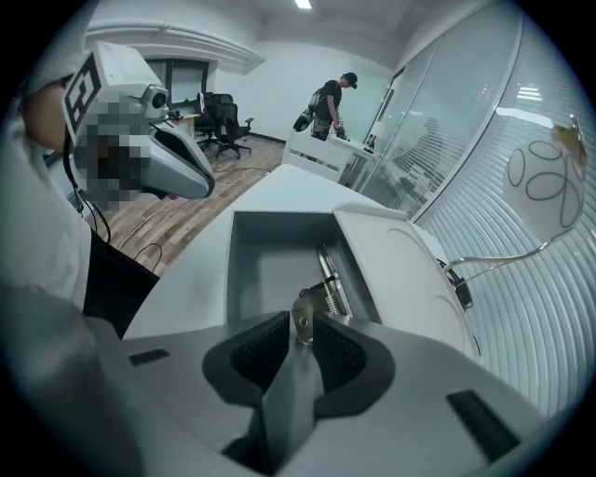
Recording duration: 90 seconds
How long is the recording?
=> 90 seconds
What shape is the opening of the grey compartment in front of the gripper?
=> Roughly rectangular
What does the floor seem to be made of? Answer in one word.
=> Wood
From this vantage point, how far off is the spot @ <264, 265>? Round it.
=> 16 cm
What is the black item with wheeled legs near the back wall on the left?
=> An office chair
